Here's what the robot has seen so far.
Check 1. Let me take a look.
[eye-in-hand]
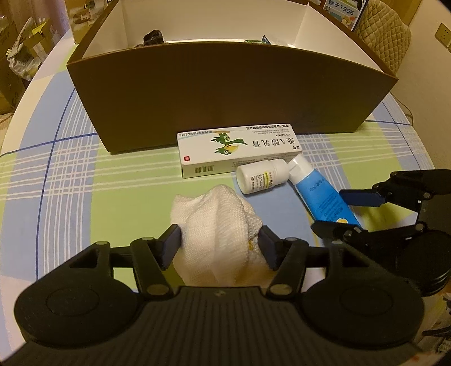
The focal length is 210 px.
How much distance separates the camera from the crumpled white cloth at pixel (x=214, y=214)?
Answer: Estimated at 0.142 metres.
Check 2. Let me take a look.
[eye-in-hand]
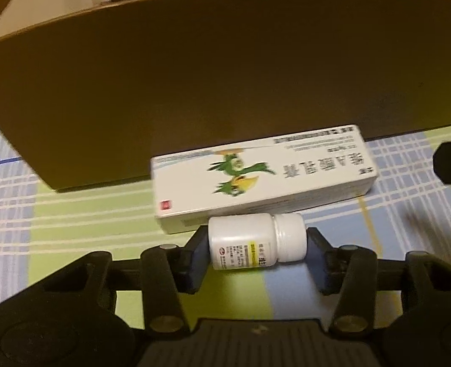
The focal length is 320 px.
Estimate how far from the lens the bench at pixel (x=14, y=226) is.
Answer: Its depth is about 0.185 metres.
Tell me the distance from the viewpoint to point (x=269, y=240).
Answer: Point (x=269, y=240) sits about 0.143 metres away.
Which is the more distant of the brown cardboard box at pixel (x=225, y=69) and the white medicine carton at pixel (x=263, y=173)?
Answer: It's the white medicine carton.
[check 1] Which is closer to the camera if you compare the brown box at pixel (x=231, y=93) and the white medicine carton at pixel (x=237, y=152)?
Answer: It's the brown box.
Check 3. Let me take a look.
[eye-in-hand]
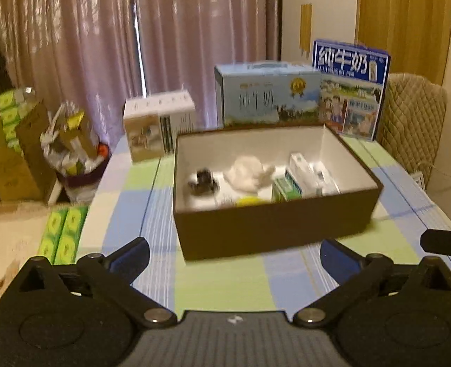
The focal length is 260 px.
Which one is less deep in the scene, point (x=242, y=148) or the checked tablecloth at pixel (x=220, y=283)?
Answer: The closer one is the checked tablecloth at pixel (x=220, y=283).
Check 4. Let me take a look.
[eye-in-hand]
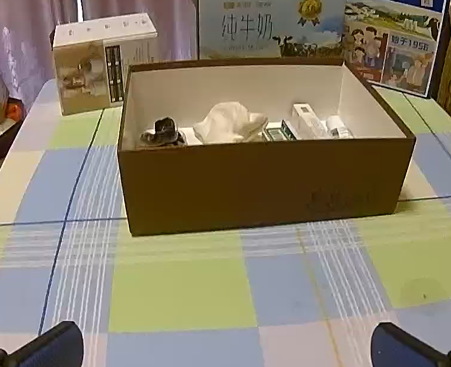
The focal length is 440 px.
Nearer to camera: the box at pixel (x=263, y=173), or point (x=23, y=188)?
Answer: The box at pixel (x=263, y=173) is closer to the camera.
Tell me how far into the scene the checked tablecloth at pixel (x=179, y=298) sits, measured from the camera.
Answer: Depth: 0.448 metres.
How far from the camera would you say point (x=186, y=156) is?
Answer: 0.464 metres, roughly.
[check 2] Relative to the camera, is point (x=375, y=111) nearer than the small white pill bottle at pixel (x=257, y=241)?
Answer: no
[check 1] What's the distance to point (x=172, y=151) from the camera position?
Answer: Looks like 0.220 metres.
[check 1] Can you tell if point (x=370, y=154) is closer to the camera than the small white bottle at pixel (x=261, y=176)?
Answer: no
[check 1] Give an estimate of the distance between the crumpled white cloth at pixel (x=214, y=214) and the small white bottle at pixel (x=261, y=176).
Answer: It's about 0.067 metres.
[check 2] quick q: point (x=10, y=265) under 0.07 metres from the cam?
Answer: no
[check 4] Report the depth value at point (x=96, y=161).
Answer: It's about 0.646 metres away.
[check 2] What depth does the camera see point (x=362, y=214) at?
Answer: 0.181 metres, roughly.
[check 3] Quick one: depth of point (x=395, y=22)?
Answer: About 0.625 metres from the camera.
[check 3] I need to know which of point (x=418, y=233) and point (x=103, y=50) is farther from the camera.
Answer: Point (x=103, y=50), I'd say.
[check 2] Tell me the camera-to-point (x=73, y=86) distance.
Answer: Point (x=73, y=86) sits about 0.122 metres away.
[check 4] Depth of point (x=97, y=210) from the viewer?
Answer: It's roughly 0.559 metres from the lens.
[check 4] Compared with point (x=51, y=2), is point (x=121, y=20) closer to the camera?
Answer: yes
